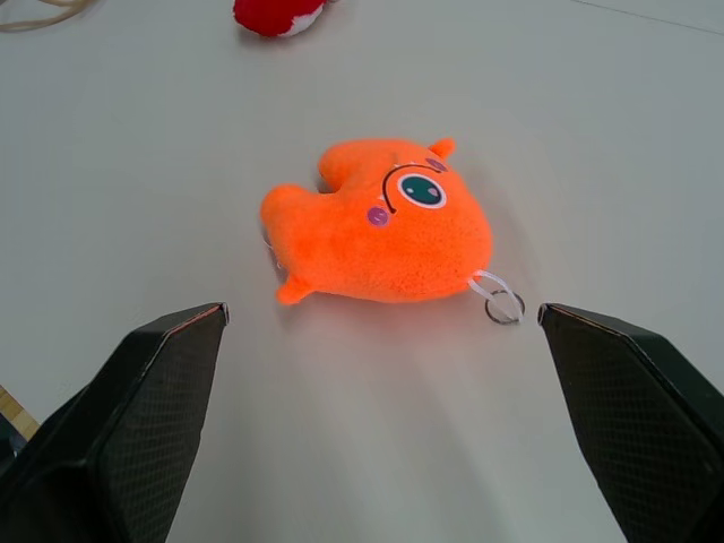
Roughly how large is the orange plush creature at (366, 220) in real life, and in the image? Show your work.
Physical span ≈ 10.0 cm
Endpoints: (264, 222), (485, 218)
Apparent span = √((485 − 264)² + (222 − 218)²) = 221 px
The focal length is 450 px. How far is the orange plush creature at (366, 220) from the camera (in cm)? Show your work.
Distance from the camera = focal length × physical span / apparent span = 450 × 10.0 / 221 = 20.4 cm
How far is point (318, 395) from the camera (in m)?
0.20
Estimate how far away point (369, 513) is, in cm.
17.7
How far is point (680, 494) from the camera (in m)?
0.06
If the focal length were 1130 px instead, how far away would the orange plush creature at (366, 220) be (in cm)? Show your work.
Distance from the camera = focal length × physical span / apparent span = 1130 × 10.0 / 221 = 51.1 cm
